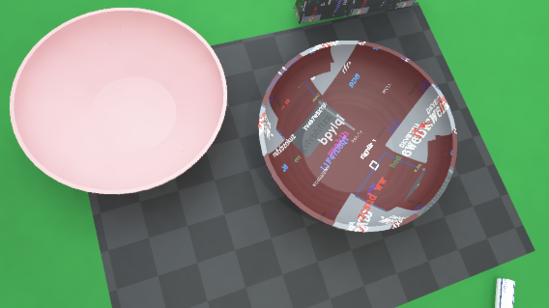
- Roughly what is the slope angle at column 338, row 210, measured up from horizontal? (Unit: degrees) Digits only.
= 43
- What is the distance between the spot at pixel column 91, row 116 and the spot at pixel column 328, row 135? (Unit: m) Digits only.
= 0.199
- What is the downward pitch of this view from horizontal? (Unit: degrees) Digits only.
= 72
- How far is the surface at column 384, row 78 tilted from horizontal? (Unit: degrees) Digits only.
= 48
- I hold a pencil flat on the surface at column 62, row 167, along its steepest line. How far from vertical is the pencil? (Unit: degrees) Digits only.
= 39
